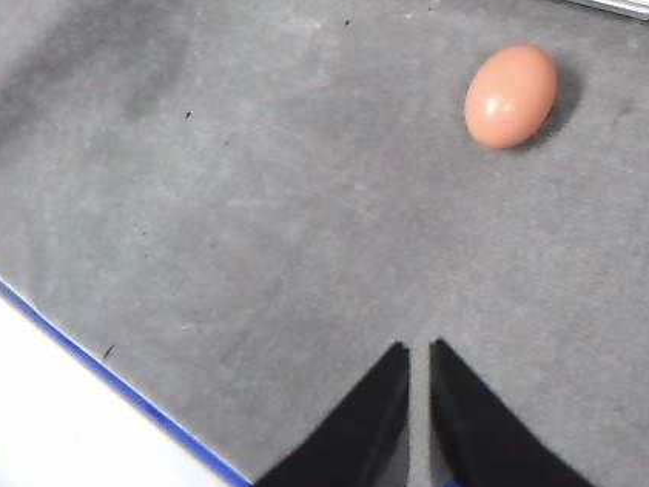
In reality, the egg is 4 centimetres wide.
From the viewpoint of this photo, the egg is 35 centimetres away.
